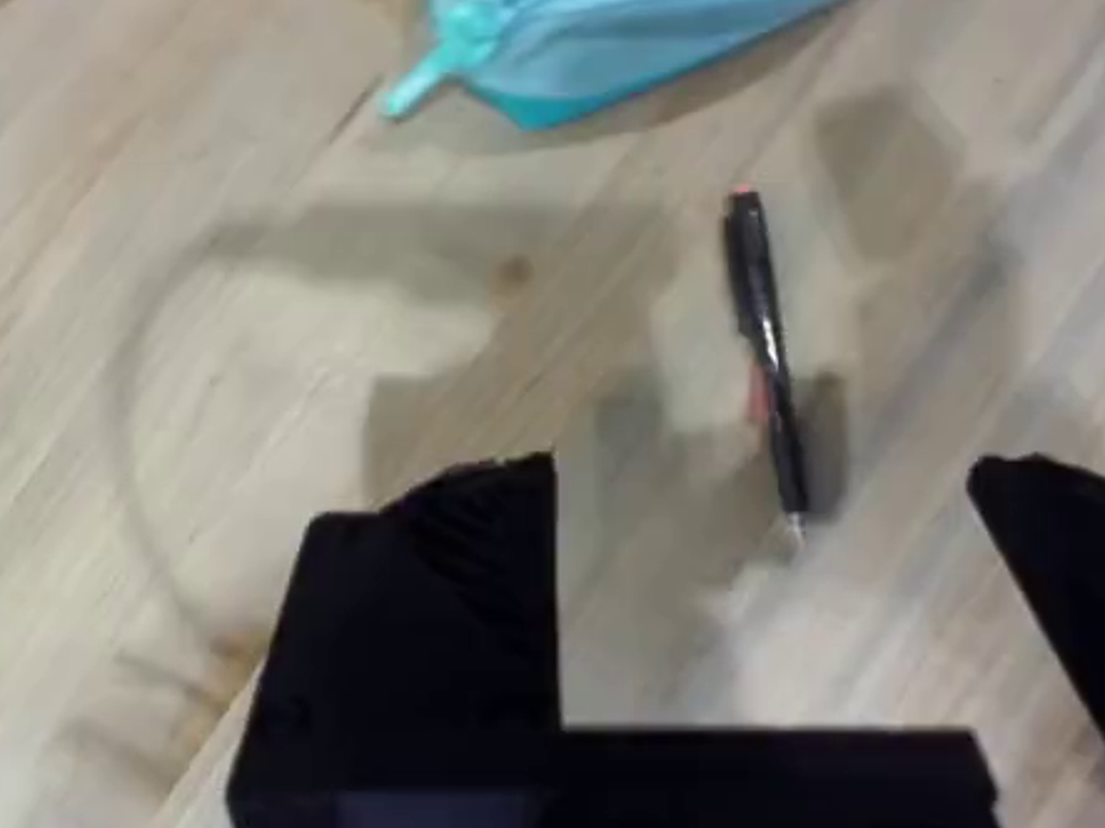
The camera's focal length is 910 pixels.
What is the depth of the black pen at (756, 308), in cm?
36.1
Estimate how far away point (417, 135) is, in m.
0.341
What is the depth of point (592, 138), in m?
0.350
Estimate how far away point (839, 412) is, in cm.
36.9
